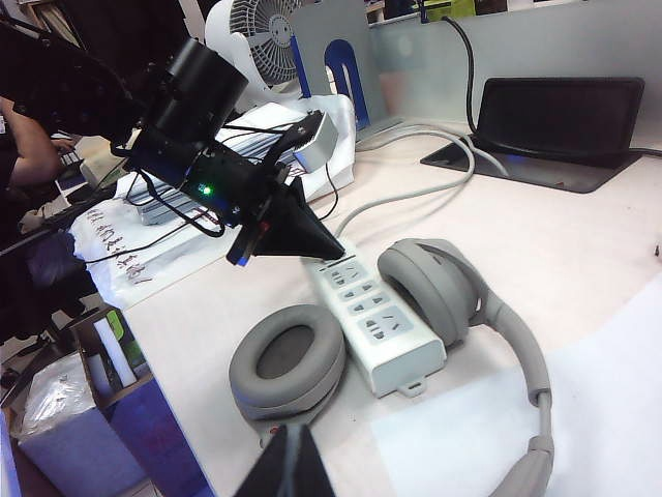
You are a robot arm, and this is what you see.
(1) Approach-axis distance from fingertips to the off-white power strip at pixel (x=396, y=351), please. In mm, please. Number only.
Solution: 174
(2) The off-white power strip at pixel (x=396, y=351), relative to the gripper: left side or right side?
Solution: right
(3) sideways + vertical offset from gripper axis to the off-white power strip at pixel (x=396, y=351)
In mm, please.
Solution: right 46; down 146
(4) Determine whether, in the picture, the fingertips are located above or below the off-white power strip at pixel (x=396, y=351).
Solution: below
